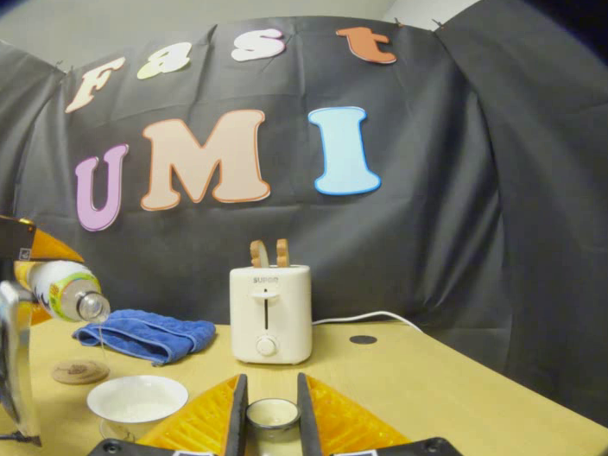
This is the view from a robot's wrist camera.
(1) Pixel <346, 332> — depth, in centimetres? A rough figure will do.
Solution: about 62 cm
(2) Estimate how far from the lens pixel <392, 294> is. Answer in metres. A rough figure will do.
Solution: about 0.69 m
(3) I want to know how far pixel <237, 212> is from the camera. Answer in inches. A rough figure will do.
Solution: about 30 in
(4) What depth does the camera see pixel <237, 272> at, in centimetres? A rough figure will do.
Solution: about 44 cm
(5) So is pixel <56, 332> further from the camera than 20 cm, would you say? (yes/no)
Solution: yes
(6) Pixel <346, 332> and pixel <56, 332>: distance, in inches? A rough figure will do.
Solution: about 30 in
